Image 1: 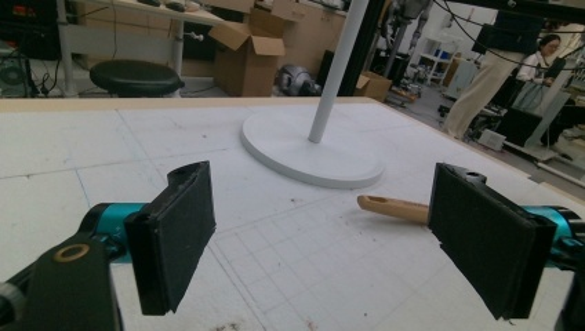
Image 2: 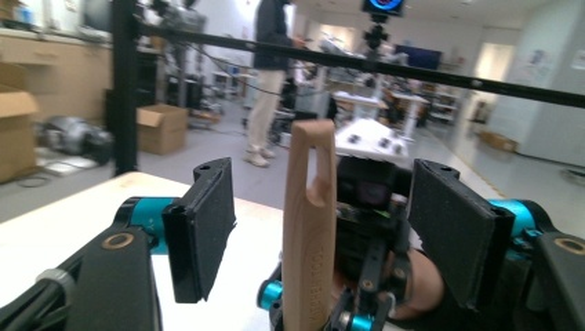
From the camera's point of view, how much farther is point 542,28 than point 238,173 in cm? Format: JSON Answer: {"value_cm": 168.1}
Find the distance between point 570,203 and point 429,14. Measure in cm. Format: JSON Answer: {"value_cm": 331.3}
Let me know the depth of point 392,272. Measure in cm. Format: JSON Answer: {"value_cm": 19.0}
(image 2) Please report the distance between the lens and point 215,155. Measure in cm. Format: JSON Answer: {"value_cm": 281.4}
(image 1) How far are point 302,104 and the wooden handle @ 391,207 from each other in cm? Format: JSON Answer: {"value_cm": 36.8}
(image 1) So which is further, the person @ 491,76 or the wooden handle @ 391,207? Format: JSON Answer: {"value": "person"}
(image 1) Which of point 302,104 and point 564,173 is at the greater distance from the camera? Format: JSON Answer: {"value": "point 564,173"}
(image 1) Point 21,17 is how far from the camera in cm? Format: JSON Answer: {"value_cm": 184.8}
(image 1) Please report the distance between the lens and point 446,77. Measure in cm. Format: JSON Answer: {"value_cm": 471.7}
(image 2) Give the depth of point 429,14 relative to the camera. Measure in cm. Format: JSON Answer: {"value_cm": 471.3}
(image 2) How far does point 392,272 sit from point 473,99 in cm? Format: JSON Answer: {"value_cm": 545.0}
